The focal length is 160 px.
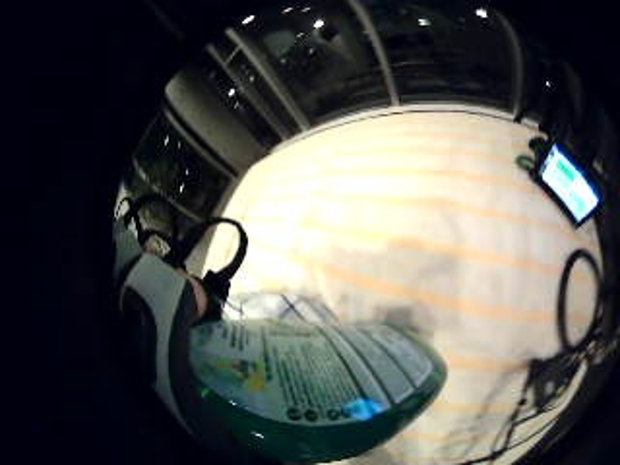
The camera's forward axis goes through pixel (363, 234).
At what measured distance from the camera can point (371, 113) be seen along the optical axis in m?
0.44

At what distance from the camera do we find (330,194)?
0.30 meters

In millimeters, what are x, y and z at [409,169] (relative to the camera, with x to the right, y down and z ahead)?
(81, -113, 255)

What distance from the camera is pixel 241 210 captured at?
1.585 feet

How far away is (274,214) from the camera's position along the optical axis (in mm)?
353

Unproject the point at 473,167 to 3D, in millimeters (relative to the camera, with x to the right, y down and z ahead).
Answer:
(187, -114, 211)

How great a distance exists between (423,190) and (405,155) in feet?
0.32

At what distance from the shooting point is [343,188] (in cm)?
29.1

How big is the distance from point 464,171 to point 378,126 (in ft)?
0.88

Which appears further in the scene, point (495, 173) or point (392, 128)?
point (392, 128)

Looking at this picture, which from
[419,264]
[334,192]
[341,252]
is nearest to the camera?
[419,264]

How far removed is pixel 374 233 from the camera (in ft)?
0.74

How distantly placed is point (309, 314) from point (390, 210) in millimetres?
187

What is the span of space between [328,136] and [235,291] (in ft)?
1.72

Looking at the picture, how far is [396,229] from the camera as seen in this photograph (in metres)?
0.21

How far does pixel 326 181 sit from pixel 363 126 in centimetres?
22.1

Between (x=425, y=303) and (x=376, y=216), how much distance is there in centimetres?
13.9

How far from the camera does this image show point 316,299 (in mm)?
211

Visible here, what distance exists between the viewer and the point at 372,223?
0.23m

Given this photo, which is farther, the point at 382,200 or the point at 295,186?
the point at 295,186

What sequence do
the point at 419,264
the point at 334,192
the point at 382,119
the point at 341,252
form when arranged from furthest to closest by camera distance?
the point at 382,119, the point at 334,192, the point at 341,252, the point at 419,264

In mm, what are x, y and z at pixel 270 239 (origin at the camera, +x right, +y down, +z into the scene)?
(-206, 11, 313)

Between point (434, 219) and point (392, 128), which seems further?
point (392, 128)
